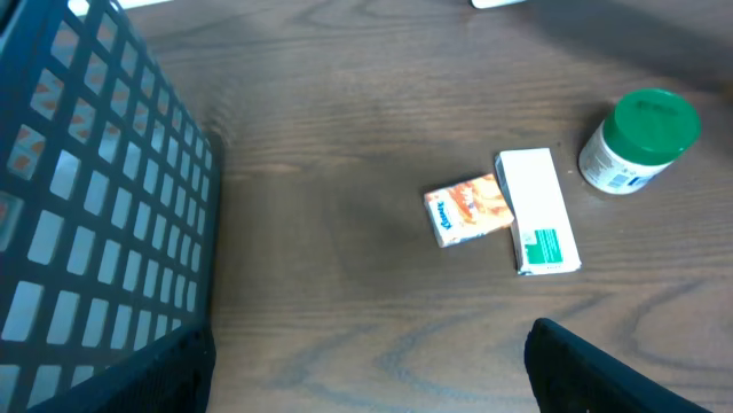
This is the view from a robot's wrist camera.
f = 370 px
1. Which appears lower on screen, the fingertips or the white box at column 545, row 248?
the fingertips
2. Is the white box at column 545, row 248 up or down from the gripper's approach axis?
down
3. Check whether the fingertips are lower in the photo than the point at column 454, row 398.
no
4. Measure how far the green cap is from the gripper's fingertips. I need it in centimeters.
approximately 34.0 centimeters
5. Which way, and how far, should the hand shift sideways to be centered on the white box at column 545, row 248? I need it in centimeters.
16.3 centimeters right
